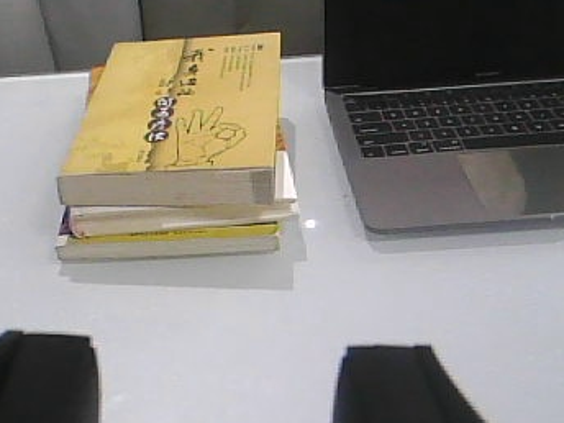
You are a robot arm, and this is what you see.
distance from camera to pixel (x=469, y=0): 705 millimetres
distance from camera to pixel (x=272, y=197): 534 millimetres
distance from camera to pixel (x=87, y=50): 1025 millimetres
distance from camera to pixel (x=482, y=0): 707 millimetres
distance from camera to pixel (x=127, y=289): 527 millimetres
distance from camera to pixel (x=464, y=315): 504 millimetres
